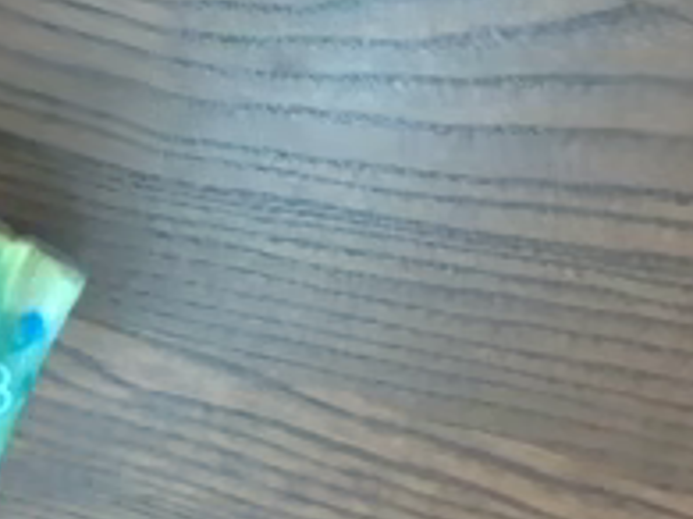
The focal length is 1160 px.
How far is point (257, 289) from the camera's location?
30.3cm

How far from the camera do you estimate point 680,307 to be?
0.338m

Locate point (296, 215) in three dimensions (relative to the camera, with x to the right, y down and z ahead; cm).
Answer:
(-1.4, -1.1, 30.3)

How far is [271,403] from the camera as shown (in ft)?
1.017

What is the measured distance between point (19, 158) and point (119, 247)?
0.110 feet

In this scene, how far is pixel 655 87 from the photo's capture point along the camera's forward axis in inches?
12.74

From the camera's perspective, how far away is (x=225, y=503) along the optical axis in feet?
1.021

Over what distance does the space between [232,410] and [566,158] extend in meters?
0.110

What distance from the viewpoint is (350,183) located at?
0.305m

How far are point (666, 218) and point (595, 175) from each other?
0.96 inches

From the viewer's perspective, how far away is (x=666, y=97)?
32.5 centimetres

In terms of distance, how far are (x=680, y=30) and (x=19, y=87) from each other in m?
0.171

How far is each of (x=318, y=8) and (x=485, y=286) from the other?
0.086m

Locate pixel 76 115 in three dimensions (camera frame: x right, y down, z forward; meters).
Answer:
(-0.067, -0.036, 0.283)

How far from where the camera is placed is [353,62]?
0.984 feet

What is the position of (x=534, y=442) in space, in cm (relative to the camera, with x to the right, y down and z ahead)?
(5.1, 5.2, 33.3)

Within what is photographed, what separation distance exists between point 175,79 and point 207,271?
0.162 ft

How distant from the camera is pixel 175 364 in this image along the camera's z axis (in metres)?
0.301
